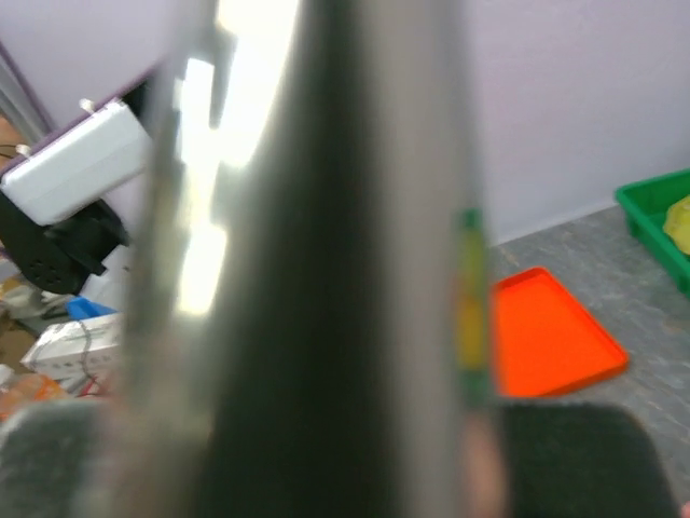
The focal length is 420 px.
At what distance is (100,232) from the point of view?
44.8cm

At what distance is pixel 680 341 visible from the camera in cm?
47.5

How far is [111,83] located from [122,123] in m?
0.401

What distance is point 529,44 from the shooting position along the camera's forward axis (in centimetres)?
61.8

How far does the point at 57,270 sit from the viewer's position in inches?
16.28

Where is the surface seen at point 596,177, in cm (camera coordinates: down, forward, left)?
(-14.6, 74.0, -44.9)

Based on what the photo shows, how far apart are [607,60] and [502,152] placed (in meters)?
0.194

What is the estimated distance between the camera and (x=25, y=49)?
0.598 meters

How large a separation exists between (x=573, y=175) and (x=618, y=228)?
0.134 m

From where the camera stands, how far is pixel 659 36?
0.616 meters

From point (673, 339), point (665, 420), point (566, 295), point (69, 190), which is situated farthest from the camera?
point (566, 295)

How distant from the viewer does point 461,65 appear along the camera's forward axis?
63.1cm

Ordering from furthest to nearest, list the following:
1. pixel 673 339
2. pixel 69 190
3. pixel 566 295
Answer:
pixel 566 295, pixel 673 339, pixel 69 190

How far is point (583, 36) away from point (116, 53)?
0.684 m

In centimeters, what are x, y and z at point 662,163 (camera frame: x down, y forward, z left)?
(-16.9, 72.9, -55.8)

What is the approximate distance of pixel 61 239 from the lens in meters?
0.408

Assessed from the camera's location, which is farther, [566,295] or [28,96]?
[28,96]

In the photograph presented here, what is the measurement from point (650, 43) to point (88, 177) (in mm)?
767

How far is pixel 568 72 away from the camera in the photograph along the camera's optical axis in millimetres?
641

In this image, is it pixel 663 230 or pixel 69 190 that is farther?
pixel 663 230

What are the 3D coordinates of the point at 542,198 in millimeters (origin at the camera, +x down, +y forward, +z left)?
(-112, 760, -362)

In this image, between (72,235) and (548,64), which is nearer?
(72,235)

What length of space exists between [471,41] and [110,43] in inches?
20.58
